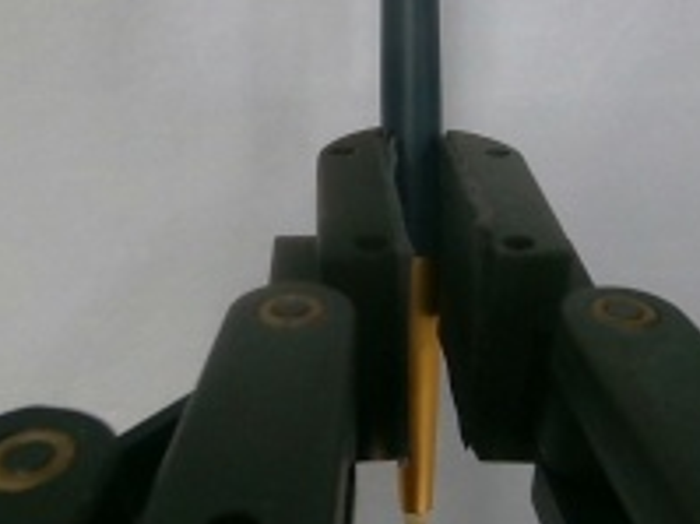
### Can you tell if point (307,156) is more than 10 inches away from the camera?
No

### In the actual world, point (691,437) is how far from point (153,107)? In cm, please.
9.8 centimeters

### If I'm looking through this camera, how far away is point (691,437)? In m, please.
0.060 meters

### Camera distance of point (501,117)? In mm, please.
127 millimeters

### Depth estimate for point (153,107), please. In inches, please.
5.0 inches

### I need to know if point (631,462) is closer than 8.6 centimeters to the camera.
Yes

